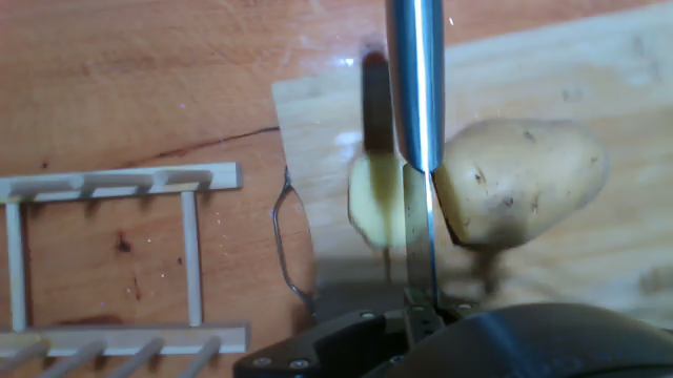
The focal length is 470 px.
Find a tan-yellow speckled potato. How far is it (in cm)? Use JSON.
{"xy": [522, 173], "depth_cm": 29.4}
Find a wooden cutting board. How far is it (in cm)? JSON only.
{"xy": [583, 69], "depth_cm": 35.2}
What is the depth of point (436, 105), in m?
0.185
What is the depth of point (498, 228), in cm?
30.1
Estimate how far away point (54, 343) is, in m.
0.353
